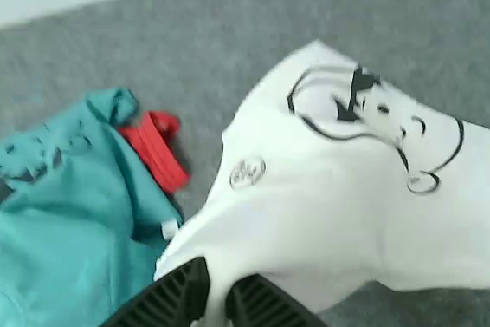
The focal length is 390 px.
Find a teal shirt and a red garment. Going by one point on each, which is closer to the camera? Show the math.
Teal shirt: pixel (45, 227), depth ≈ 26.4 cm
Red garment: pixel (153, 147), depth ≈ 33.7 cm
Compare the depths: 26.4 < 33.7
Closer to the camera: teal shirt
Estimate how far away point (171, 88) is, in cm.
38.0
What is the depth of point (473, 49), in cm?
33.8
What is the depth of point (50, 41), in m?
0.428
